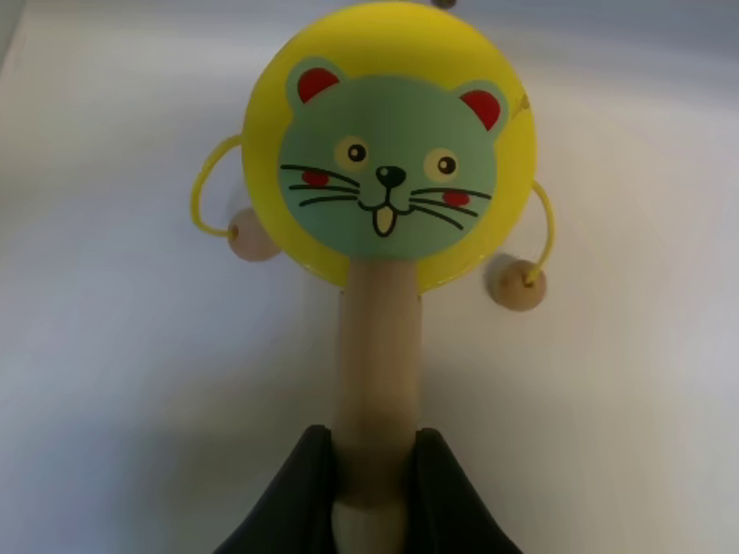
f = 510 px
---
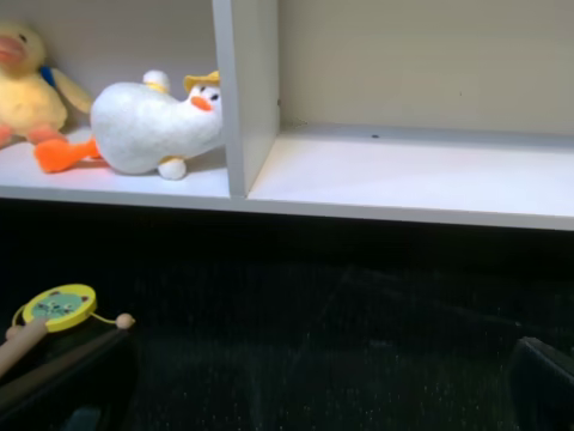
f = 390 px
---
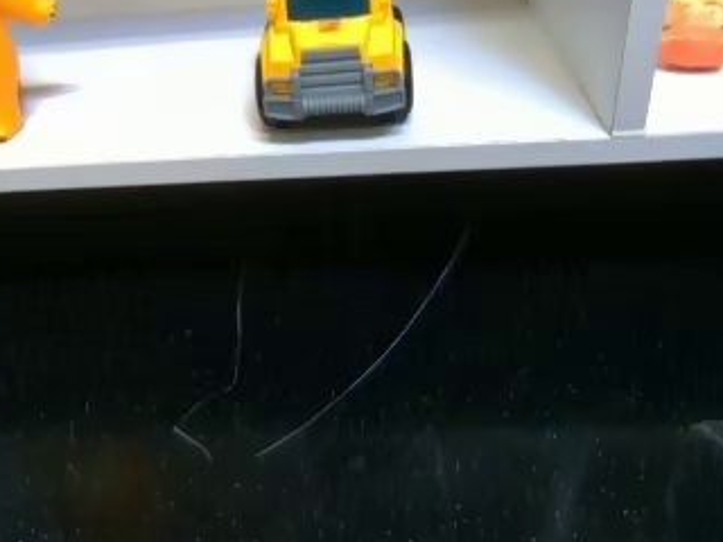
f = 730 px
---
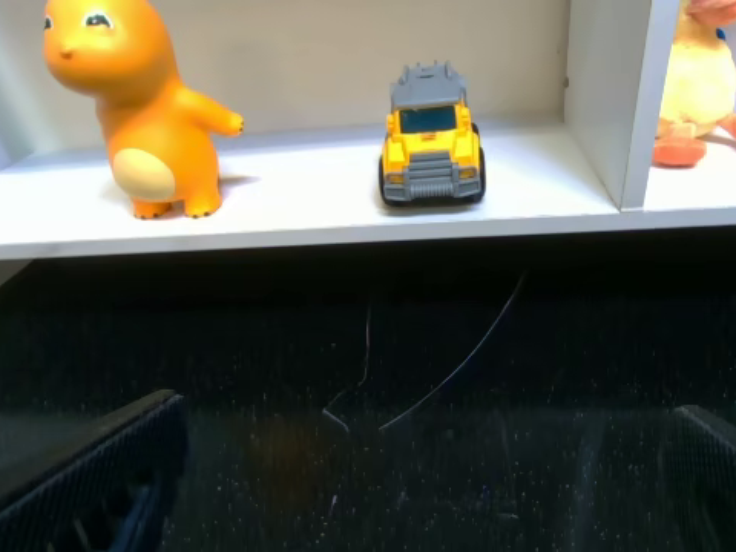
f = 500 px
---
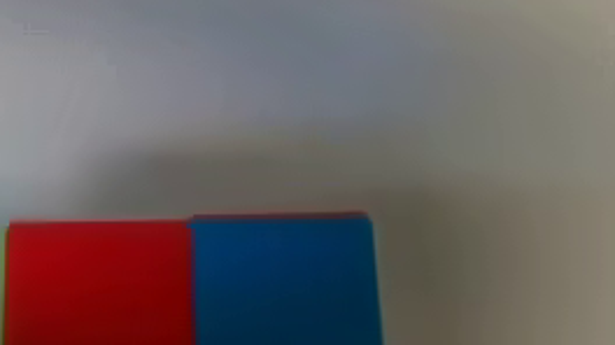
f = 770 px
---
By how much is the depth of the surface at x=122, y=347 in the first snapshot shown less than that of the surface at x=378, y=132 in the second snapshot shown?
13.4 in
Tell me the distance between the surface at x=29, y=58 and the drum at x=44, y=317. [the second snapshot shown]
approx. 10.2 in
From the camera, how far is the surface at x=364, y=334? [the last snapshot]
approx. 4.2 in
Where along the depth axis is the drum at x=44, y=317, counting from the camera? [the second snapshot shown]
approx. 12.3 in
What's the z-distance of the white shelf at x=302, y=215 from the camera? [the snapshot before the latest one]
approx. 12.7 in
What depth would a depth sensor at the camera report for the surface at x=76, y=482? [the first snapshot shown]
approx. 3.9 in
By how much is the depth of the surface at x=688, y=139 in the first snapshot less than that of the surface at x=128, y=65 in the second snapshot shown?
11.6 in
